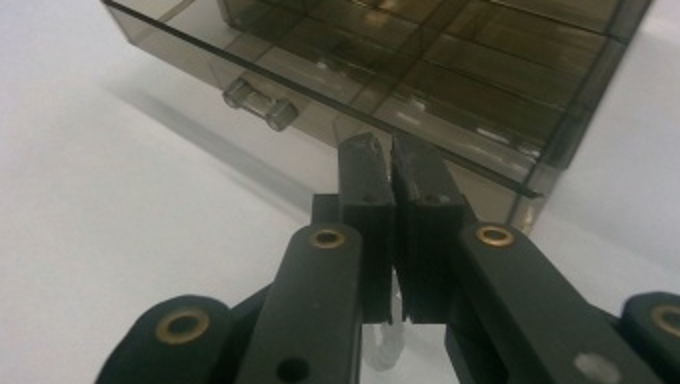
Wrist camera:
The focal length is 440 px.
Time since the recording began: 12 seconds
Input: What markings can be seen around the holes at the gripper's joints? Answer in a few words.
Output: Brass-coloured rings
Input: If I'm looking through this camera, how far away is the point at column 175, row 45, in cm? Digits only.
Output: 20.2
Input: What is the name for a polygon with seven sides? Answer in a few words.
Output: A heptagon
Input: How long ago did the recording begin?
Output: The recording began 12 seconds ago.
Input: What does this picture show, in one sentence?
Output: A black two-fingered gripper is in front of a smoky, see-through box with compartments on a white surface.
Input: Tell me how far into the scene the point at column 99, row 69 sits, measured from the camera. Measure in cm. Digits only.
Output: 28.1
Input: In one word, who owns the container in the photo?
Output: Unknown
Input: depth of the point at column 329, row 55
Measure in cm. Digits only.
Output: 25.4
